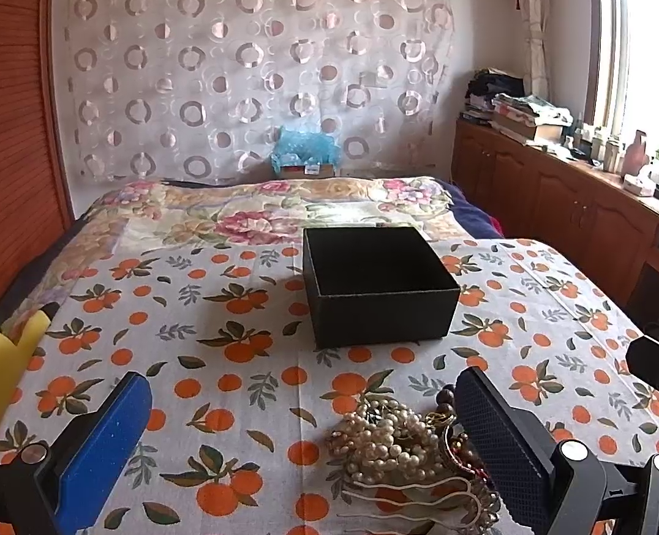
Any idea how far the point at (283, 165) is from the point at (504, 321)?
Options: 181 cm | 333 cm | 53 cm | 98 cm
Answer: 181 cm
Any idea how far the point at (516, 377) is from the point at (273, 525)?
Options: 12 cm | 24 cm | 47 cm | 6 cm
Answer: 24 cm
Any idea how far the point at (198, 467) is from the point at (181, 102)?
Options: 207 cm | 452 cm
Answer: 207 cm
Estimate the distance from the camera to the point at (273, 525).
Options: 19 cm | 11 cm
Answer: 19 cm
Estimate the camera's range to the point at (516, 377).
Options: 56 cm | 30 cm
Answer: 30 cm
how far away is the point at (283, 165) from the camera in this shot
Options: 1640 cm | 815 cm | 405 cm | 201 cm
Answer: 201 cm
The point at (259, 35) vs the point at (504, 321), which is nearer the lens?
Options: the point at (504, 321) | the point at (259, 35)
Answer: the point at (504, 321)
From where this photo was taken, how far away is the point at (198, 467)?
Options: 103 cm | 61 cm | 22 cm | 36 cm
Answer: 22 cm
